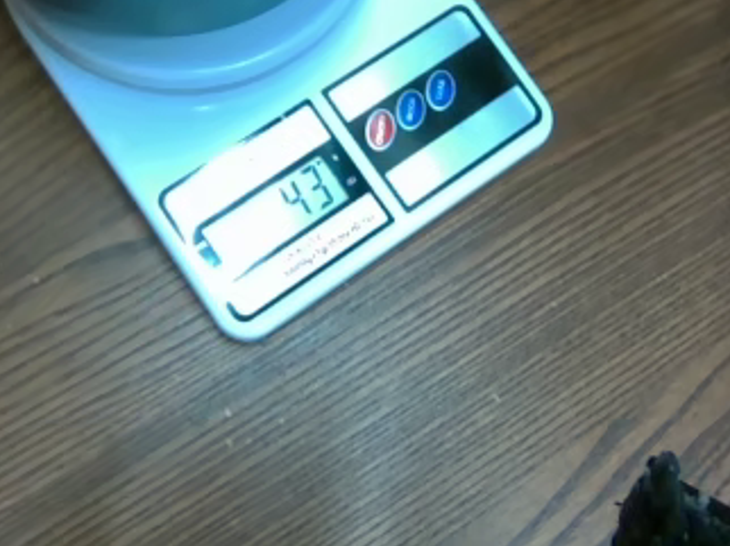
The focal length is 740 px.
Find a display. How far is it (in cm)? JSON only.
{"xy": [293, 202], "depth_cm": 26.7}
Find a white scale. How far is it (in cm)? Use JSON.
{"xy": [298, 130], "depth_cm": 27.1}
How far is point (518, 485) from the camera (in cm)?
26.2
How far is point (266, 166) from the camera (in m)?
0.27
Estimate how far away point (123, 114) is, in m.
0.27
